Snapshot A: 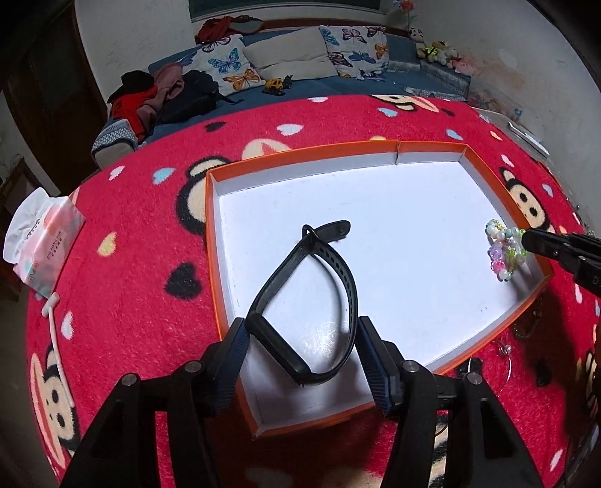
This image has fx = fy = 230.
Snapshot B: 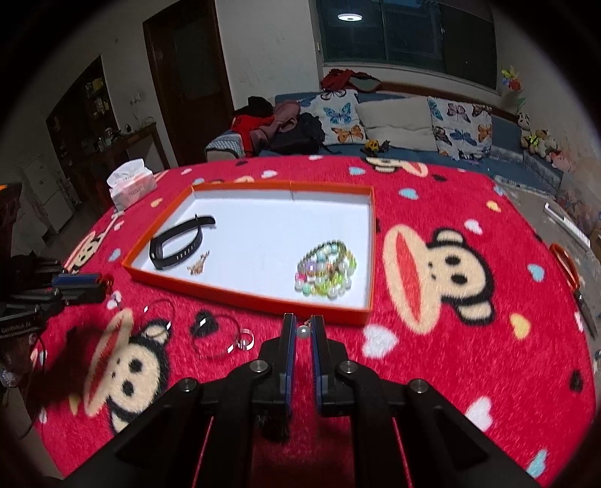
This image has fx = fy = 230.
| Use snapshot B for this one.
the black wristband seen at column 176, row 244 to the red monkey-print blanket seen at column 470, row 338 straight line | 14.6 inches. |
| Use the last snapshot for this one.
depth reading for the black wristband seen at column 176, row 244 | 11.7 inches. |
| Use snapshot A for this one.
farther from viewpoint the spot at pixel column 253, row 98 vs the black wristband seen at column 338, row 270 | The spot at pixel column 253, row 98. |
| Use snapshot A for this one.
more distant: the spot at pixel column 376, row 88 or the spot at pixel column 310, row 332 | The spot at pixel column 376, row 88. |
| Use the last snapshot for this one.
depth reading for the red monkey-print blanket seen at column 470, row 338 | 6.4 inches. |
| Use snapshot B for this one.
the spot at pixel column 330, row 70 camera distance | 57.8 inches. |
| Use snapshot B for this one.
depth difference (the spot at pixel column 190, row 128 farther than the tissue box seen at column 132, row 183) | 61.9 inches. |
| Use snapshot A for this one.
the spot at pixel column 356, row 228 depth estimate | 7.0 inches. |
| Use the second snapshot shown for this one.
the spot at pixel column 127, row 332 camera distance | 7.9 inches. |
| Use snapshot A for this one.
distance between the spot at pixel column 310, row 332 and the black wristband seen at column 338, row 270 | 1.7 inches. |
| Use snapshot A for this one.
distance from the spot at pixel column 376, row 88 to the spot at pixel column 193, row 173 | 57.5 inches. |
